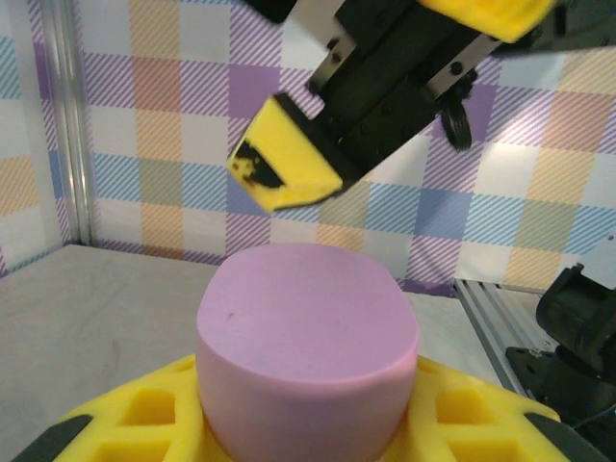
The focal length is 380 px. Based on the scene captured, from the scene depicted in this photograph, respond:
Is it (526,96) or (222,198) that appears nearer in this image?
(526,96)

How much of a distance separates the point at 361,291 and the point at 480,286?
27.21 inches

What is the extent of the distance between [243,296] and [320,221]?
0.638 m

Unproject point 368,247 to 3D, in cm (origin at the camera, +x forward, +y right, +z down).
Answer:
(70.8, 12.3, 2.9)

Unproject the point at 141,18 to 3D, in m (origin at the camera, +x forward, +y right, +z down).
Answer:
(0.632, -0.273, -0.361)

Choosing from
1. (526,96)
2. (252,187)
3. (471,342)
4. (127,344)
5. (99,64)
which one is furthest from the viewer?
(99,64)

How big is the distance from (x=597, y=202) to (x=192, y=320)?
0.677m

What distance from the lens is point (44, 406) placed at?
1.157ft

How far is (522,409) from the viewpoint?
62 mm

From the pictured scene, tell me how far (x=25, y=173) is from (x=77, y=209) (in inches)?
4.74

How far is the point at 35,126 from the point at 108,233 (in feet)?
0.769

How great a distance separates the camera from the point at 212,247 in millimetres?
751

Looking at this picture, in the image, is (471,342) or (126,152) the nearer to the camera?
(471,342)

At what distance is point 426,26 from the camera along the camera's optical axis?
0.532ft

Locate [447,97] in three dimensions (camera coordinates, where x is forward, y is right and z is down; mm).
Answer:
(183, 71, -66)

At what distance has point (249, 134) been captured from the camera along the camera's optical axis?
167 mm

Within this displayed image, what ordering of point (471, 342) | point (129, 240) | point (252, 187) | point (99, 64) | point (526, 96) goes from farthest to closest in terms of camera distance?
1. point (129, 240)
2. point (99, 64)
3. point (526, 96)
4. point (471, 342)
5. point (252, 187)

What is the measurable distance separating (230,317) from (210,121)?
0.665 m

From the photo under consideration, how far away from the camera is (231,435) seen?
0.058 meters

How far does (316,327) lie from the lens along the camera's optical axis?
2.39 inches

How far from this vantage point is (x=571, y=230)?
65.0 centimetres

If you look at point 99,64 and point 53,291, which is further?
point 99,64

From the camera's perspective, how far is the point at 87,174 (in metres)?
0.720
